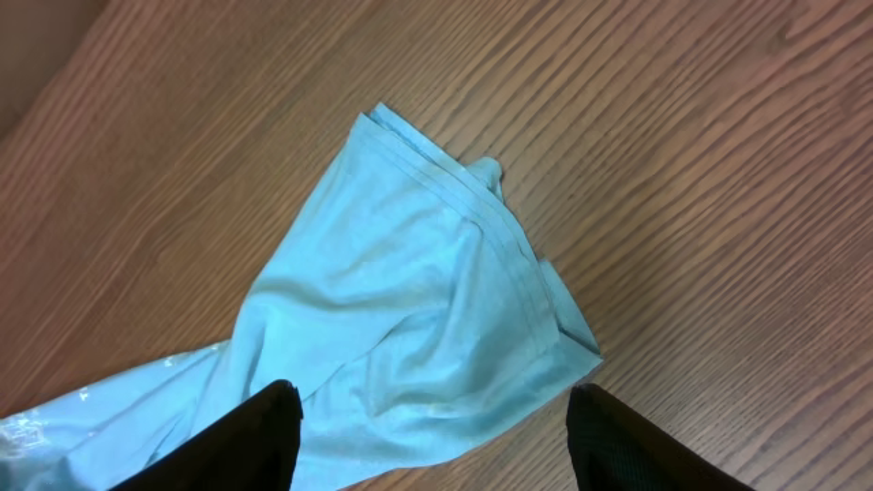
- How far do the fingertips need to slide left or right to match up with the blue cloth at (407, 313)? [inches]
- Should be 0.7 in to the left.
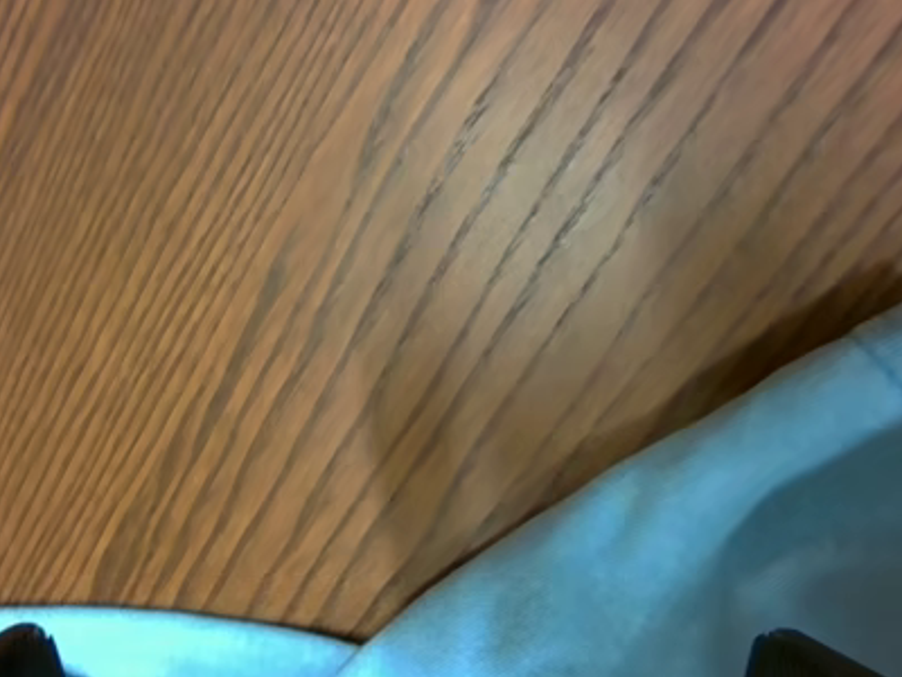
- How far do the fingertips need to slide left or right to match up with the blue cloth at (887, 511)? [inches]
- Should be 3.8 in to the right.
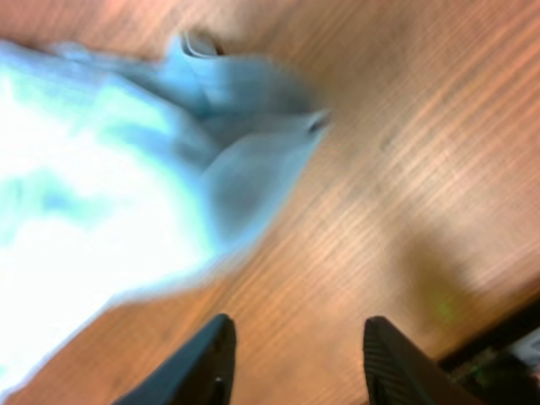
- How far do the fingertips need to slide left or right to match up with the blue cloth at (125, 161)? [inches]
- Should be 4.0 in to the left.
